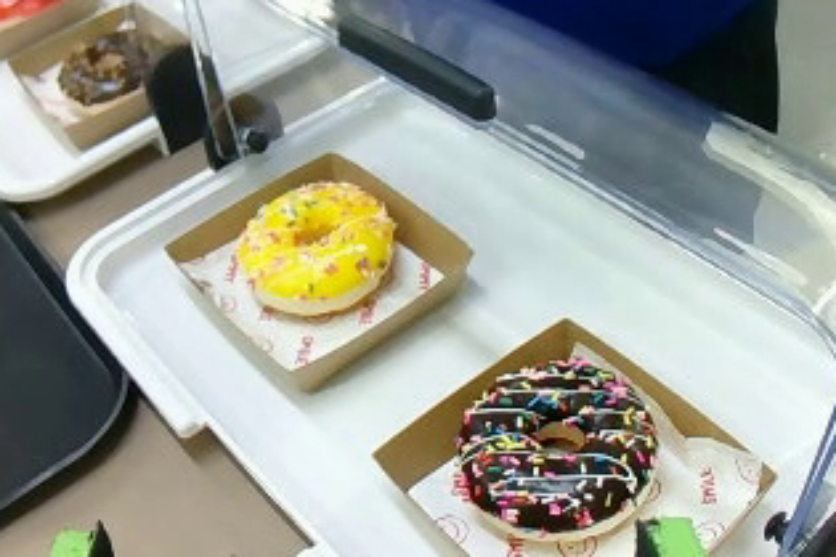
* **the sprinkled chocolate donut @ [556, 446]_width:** 9.0cm
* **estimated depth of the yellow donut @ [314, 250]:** 54.0cm
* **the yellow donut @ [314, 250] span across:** 8.7cm
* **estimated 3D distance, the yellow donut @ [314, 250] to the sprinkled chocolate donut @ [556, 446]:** 18.9cm
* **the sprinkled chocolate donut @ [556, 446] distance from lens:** 42.8cm
